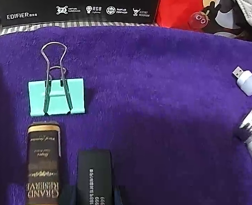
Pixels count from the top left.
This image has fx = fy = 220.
In this image, the depth of the flat black box at (x=94, y=195) is roughly 10.7 centimeters.
Point (x=160, y=157) sits 15.0 centimeters from the camera.
Out of the purple towel at (x=168, y=110) and the gold-and-black tin at (x=42, y=170), the one further from the camera is the purple towel.
The camera's distance to the teal binder clip at (x=56, y=96) comes out to 15.3 centimeters.
